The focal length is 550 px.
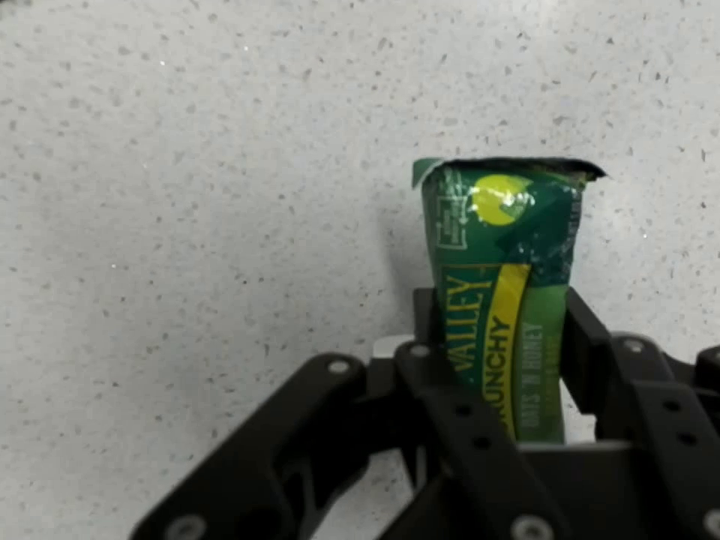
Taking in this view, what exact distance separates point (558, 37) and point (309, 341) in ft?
0.472

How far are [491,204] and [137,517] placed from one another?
205 millimetres

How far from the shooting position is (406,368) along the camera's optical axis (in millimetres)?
118

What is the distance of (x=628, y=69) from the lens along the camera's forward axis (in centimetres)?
18.7

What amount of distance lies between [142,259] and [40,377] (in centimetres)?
6.5

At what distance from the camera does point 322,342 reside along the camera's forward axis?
0.711ft

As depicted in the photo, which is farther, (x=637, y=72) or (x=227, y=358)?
(x=227, y=358)

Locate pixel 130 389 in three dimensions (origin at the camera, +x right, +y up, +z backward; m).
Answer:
(-0.091, -0.048, -0.225)

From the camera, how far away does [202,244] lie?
8.22 inches

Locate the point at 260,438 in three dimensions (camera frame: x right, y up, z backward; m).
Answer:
(-0.017, -0.030, -0.099)

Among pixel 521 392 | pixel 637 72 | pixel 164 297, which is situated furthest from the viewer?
pixel 164 297

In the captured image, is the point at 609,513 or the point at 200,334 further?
the point at 200,334

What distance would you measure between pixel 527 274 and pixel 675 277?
104 mm

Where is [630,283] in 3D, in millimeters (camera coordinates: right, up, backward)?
(105, -5, -206)

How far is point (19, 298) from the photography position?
21.7 cm

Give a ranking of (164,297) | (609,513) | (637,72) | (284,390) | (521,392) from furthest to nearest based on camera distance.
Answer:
(164,297) > (637,72) > (521,392) > (284,390) > (609,513)

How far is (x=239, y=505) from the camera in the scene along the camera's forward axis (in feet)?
0.274

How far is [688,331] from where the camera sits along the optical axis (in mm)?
209

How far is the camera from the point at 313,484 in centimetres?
10.6

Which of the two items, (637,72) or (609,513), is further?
(637,72)

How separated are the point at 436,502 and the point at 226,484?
0.108ft

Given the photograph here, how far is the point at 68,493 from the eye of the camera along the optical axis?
238mm

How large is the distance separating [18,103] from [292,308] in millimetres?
120
